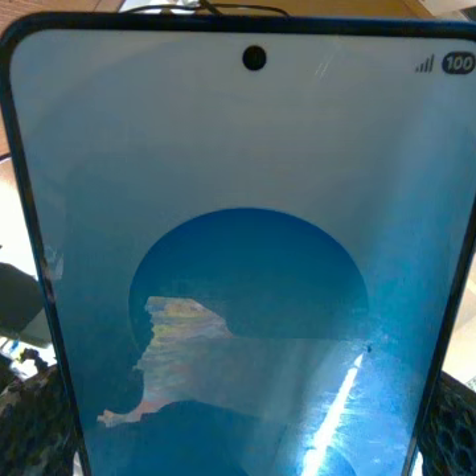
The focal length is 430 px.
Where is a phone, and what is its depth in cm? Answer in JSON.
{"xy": [255, 154], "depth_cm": 6.8}
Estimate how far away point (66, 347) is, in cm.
8.3
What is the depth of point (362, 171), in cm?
6.9
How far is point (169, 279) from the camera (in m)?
0.078
